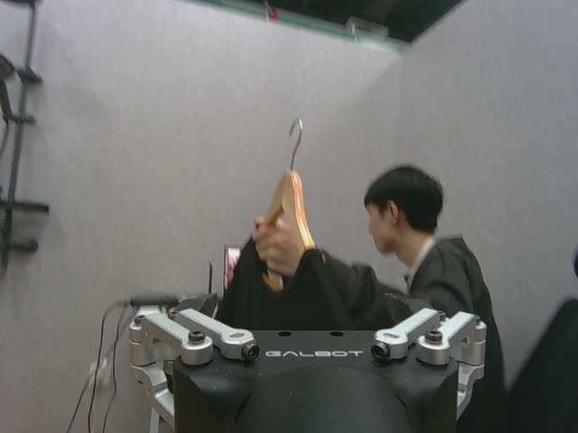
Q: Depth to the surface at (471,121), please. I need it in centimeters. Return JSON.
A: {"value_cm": 148.8}
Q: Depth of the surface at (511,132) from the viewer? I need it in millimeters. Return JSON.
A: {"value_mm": 1299}
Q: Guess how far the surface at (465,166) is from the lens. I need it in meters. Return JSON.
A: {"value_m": 1.500}
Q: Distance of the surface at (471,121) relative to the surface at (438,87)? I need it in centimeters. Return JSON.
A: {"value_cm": 32.0}
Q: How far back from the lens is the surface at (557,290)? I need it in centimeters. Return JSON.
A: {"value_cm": 109.0}
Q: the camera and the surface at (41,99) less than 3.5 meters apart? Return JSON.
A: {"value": true}
